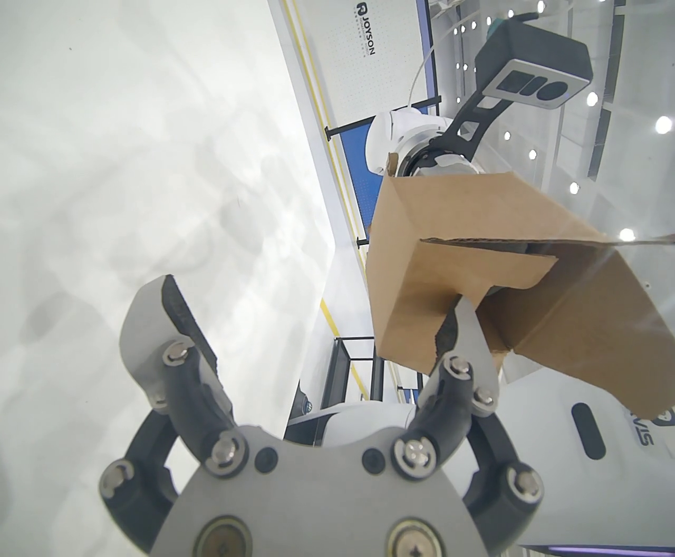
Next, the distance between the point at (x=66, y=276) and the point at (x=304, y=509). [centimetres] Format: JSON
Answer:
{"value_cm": 18.6}
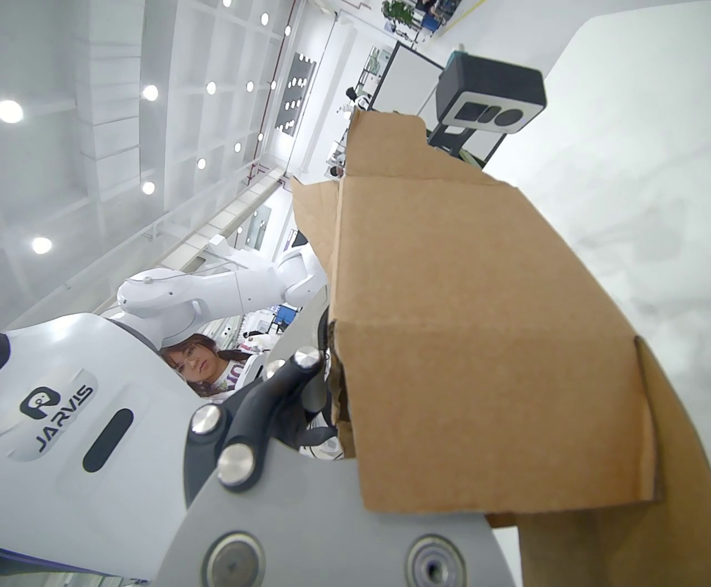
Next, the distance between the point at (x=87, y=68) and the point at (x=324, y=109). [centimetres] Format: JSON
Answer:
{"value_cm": 403.3}
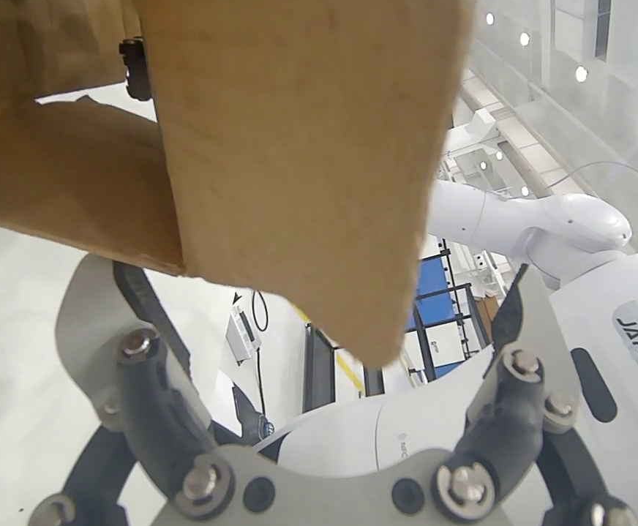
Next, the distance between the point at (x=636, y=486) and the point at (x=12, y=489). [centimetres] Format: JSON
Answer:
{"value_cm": 44.8}
